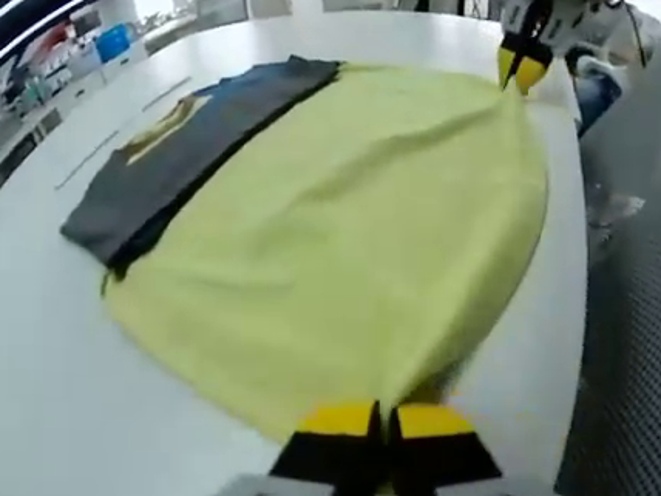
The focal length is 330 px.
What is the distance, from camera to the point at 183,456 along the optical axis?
0.118 metres

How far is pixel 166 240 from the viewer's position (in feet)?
0.680

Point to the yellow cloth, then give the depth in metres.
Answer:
[337, 241], 0.178 metres

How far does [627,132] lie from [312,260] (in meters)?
0.253

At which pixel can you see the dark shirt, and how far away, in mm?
[183, 150], 280 mm

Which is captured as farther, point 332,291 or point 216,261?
point 216,261

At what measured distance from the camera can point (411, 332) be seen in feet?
0.444

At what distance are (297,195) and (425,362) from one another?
0.130 meters

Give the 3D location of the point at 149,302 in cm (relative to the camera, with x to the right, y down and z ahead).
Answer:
(-11.1, 3.0, 17.4)

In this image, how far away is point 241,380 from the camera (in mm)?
137

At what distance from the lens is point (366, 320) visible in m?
0.146

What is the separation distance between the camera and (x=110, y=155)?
32.6cm

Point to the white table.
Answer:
[13, 411]

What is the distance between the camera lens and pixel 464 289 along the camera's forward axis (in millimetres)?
140

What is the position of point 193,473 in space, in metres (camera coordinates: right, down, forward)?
(-0.067, 0.099, 0.112)

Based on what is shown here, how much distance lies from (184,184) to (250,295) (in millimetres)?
127

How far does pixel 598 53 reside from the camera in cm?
104.4

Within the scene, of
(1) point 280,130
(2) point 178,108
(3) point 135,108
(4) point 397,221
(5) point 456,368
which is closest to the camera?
(5) point 456,368

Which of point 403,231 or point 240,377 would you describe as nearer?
point 240,377

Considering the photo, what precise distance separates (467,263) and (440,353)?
5.0cm
